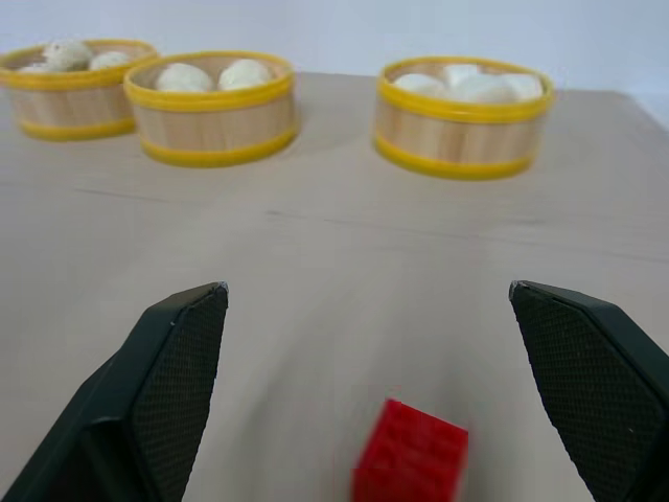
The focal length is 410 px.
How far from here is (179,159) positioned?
0.380 m

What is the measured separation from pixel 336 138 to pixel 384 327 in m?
0.266

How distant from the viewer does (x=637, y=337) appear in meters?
0.068

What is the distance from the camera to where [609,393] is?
0.217 feet

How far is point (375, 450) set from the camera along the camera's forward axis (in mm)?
136

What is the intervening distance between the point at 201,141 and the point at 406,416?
1.013ft

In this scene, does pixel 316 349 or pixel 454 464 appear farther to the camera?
pixel 316 349

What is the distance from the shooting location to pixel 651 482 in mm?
60

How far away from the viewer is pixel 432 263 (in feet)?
0.847

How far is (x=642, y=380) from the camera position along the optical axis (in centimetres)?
6.0

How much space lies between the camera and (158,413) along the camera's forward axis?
0.206 ft

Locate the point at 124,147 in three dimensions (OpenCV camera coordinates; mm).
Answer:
(-207, -102, 417)

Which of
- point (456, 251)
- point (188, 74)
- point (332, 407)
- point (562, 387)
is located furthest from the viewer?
point (188, 74)

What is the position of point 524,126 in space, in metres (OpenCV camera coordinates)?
(0.159, -0.101, 0.338)

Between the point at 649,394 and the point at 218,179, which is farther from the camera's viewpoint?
the point at 218,179

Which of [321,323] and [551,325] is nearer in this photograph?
[551,325]

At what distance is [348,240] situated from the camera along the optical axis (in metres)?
0.280

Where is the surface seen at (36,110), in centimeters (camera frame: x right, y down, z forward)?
(-29.7, -14.1, 41.7)

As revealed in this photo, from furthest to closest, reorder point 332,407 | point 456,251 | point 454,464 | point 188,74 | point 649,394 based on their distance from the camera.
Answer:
point 188,74
point 456,251
point 332,407
point 454,464
point 649,394

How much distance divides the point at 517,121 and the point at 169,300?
13.01 inches

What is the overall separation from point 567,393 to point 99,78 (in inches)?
18.45

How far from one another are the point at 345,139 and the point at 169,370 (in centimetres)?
38.4

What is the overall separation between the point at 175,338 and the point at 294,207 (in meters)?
0.253
